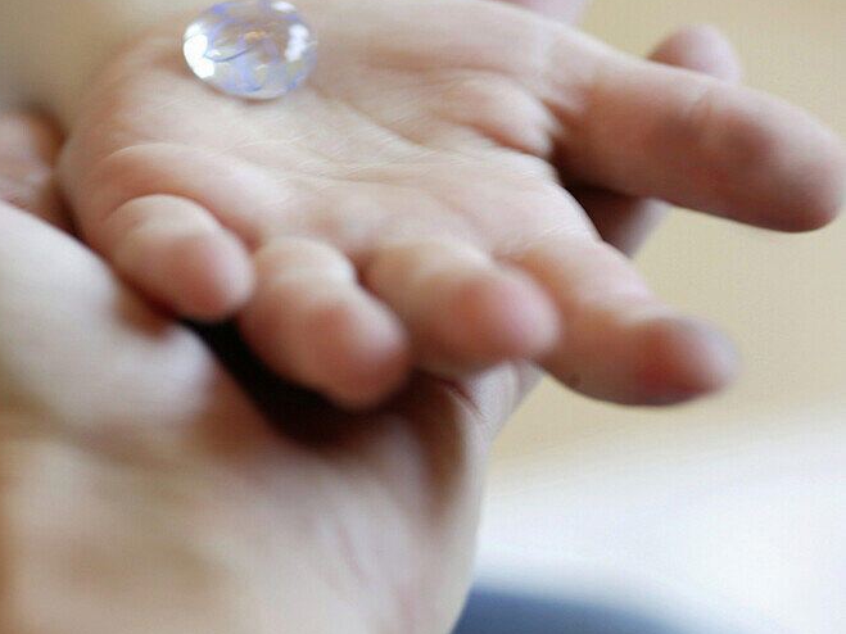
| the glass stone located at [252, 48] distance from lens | 27.1 cm. |
